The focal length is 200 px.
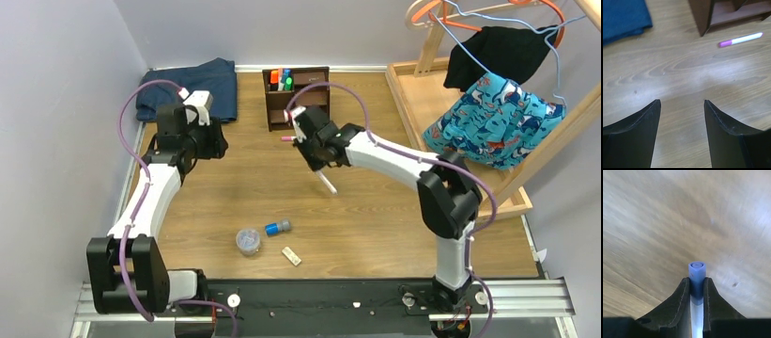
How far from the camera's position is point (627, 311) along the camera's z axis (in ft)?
0.64

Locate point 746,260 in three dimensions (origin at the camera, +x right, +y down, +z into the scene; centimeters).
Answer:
(5.2, 0.6, 17.2)

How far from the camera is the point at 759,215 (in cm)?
15.8

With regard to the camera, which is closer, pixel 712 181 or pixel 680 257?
pixel 712 181

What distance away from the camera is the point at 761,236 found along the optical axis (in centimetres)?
16.4

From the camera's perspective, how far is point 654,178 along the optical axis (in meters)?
0.15

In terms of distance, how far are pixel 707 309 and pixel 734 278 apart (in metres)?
0.10

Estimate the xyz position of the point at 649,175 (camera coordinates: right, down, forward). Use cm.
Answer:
(-2.8, -5.8, 15.1)

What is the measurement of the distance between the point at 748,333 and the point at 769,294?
0.17 m

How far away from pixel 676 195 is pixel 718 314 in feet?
0.34

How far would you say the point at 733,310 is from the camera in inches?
3.30

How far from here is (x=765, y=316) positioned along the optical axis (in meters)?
0.19

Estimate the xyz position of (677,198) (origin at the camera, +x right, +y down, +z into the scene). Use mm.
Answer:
(-7, -43, 156)

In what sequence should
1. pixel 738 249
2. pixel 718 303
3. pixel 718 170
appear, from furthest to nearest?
1. pixel 738 249
2. pixel 718 170
3. pixel 718 303

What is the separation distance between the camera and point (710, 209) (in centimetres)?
15.8

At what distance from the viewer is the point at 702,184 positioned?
15.1cm

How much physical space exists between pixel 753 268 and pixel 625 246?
0.11 metres

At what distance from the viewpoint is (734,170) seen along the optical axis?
14.7cm

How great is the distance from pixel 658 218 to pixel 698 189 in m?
0.04

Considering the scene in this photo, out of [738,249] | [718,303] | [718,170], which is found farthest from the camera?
[738,249]

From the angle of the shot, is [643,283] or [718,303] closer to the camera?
[718,303]

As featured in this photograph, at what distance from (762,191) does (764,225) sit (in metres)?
0.03
